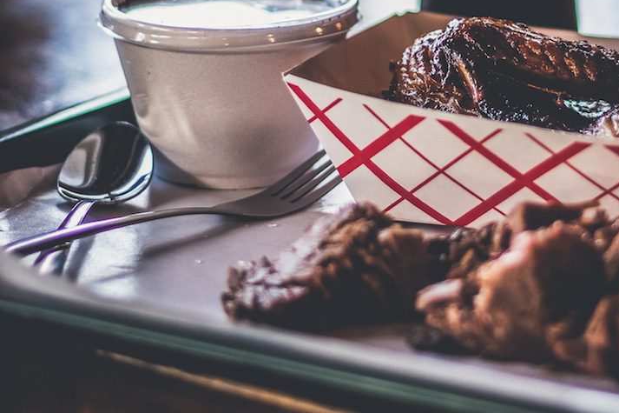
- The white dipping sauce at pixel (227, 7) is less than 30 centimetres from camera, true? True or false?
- false
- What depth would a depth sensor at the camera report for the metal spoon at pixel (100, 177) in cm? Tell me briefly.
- That's 62.1 centimetres.
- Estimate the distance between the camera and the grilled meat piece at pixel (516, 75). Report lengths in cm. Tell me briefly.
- Around 58.3 centimetres.
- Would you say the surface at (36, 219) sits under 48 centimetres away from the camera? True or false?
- false
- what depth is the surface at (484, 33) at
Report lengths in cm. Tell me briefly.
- 59.1 centimetres from the camera.
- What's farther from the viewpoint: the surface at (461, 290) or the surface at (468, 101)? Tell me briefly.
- Looks like the surface at (468, 101).
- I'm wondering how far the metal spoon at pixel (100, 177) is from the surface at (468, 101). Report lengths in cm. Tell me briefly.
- About 13.8 centimetres apart.
